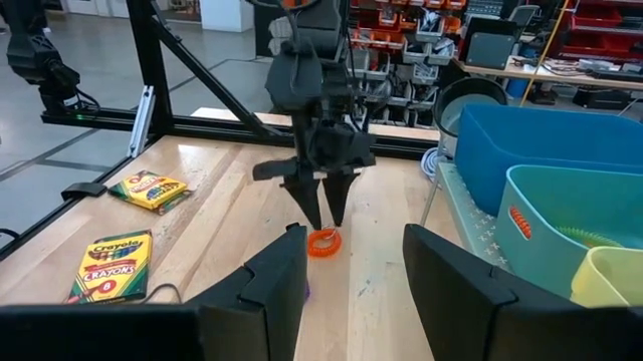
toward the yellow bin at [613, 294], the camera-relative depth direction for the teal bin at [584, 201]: closer
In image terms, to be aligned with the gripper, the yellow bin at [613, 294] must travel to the left.
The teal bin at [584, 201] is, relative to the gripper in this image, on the right.
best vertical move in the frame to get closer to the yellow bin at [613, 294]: down
